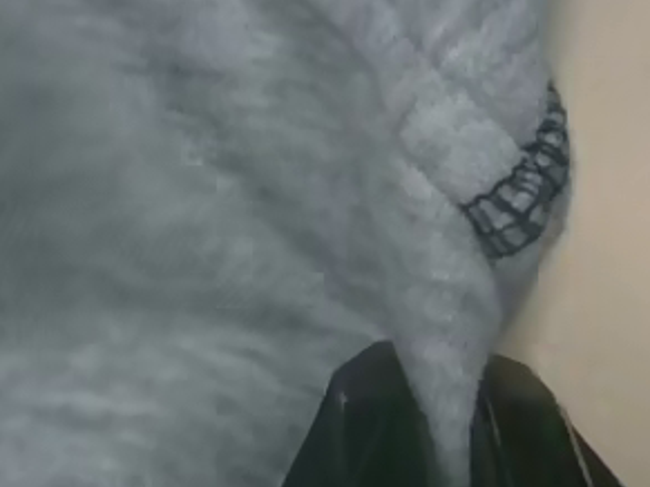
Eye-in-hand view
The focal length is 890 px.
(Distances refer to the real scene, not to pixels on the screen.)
[INFO] the spot at (412, 269) ↔ the spot at (240, 211) distance: 18 millimetres.
[INFO] the spot at (300, 153)–the spot at (414, 43) distance: 16 millimetres.
[INFO] the spot at (412, 269) z distance from camera: 89 millimetres.
[INFO] distance camera to the spot at (338, 354): 89 millimetres.
[INFO] the spot at (456, 56) distance to camera: 91 millimetres.
[INFO] the spot at (456, 56) → the spot at (338, 354) length: 32 millimetres.
